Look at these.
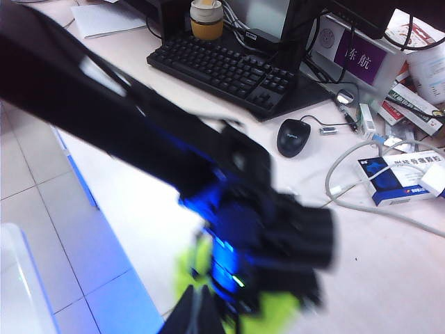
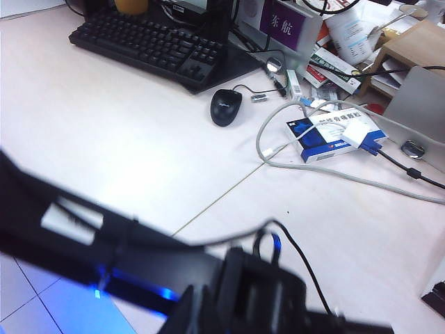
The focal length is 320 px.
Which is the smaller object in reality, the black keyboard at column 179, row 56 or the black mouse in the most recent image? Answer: black mouse
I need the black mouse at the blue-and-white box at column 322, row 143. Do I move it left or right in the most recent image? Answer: right
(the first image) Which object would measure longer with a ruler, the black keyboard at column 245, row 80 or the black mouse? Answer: black keyboard
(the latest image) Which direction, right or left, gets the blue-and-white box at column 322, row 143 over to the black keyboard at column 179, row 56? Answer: left
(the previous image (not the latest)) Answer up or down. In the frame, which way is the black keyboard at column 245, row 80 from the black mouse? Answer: up
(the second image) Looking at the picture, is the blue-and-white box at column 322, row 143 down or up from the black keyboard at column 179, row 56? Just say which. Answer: down
